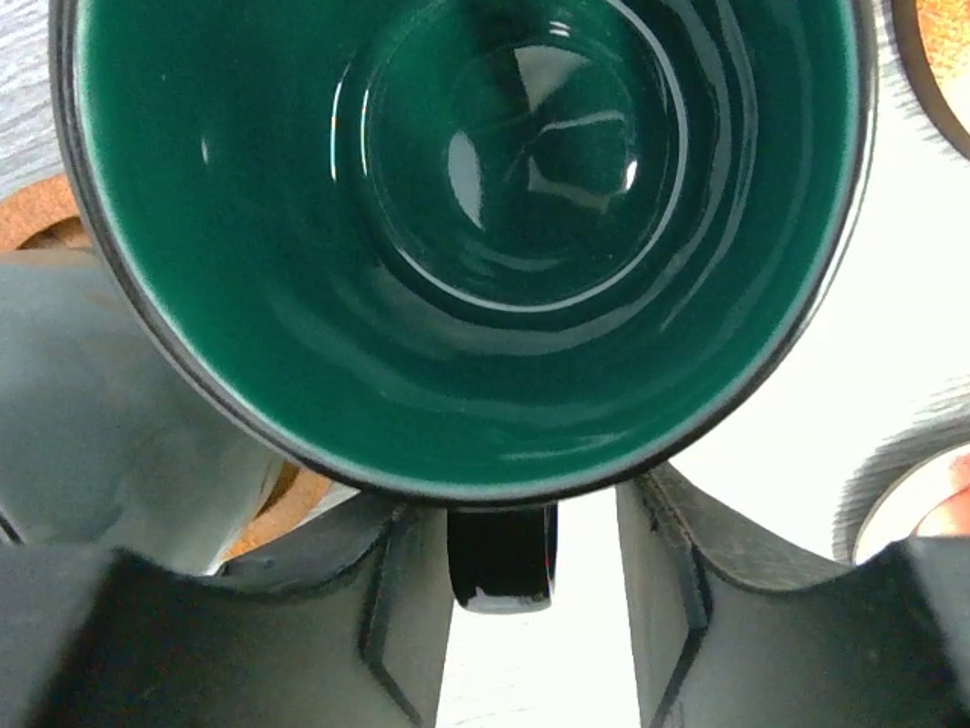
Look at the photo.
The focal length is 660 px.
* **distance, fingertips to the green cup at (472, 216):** 5.4 centimeters.
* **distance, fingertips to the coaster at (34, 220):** 13.8 centimeters.
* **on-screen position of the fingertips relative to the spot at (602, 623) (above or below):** Above.
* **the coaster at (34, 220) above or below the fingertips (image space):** Above.
